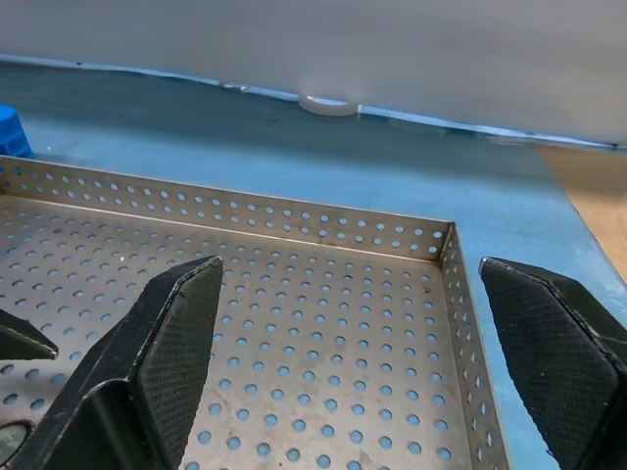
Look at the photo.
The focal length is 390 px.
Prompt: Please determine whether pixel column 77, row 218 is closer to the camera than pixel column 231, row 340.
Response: no

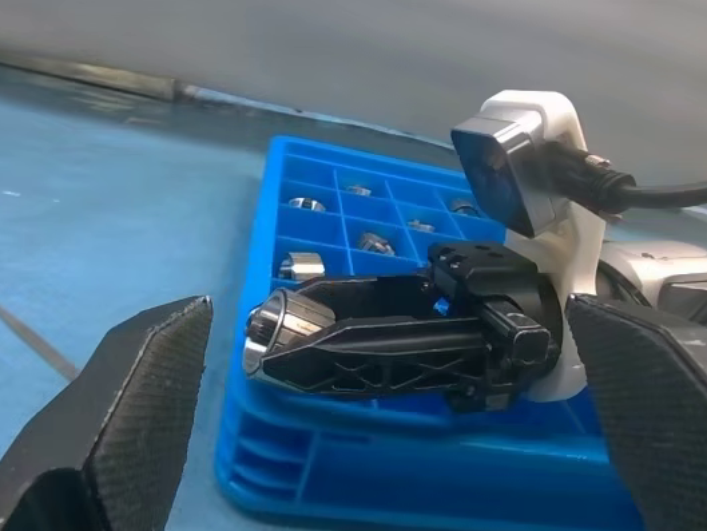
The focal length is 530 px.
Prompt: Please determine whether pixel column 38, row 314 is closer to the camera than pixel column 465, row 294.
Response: no

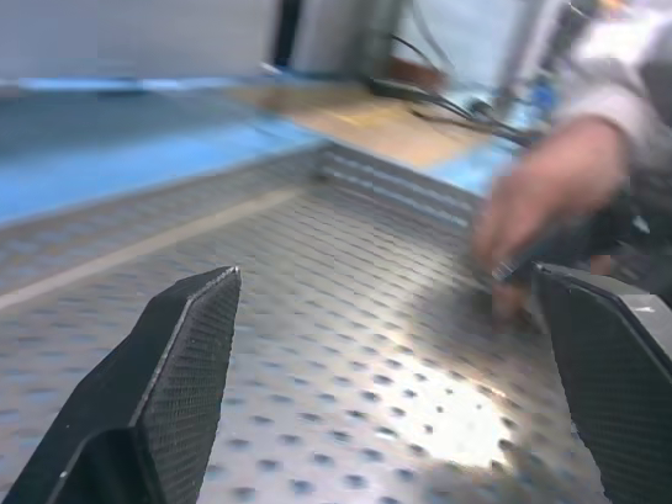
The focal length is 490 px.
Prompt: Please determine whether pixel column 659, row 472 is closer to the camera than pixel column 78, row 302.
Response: yes

